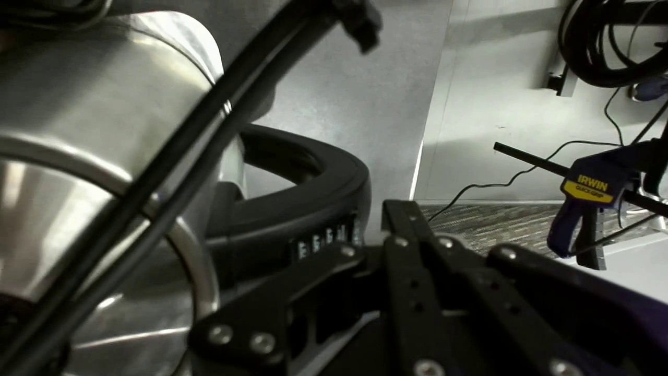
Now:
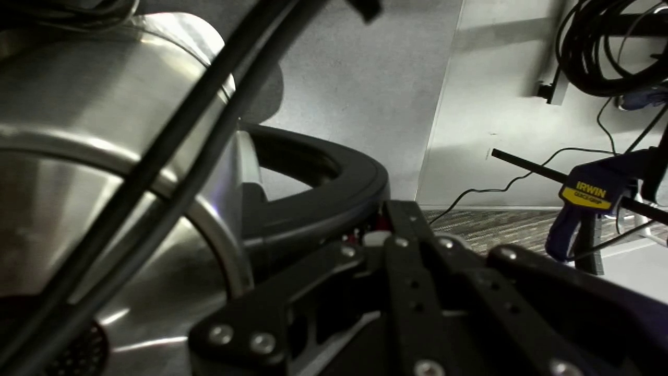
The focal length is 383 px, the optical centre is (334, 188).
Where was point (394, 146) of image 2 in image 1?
[389, 141]
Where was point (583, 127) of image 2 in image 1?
[595, 119]
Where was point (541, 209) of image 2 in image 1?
[552, 203]
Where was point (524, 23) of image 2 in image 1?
[532, 13]
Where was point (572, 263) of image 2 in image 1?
[573, 258]
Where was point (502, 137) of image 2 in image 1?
[511, 130]
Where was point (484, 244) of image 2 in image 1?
[493, 239]
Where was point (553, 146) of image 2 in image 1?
[562, 139]
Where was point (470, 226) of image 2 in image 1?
[479, 221]
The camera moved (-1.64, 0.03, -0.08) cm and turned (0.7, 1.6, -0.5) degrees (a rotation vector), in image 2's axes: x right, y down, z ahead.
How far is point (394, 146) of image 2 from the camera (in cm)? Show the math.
Same point in image 1: (389, 141)
Lens distortion: small
Without the rotation = (389, 141) rotated by (-0.7, -1.6, 0.5) degrees = (378, 146)
Disparity in x = 378 − 394 = -16 px
Pixels from centre = 378 − 334 = 44 px
Depth = (focal length × move right − pixels from centre × move ahead) ÷ disparity = (383 × (-1.64) − 44 × (-0.08)) ÷ (-16) = (-628.12 − (-3.52)) ÷ (-16) = -624.6 ÷ (-16) = 39.0 cm
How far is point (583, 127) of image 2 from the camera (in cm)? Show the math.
Same point in image 1: (595, 119)
Lens distortion: small
Without the rotation = (595, 119) rotated by (-0.7, -1.6, 0.5) degrees = (580, 127)
Disparity in x = 580 − 583 = -3 px, too small to triangulate
Depth by eye ≈ 172.2 cm
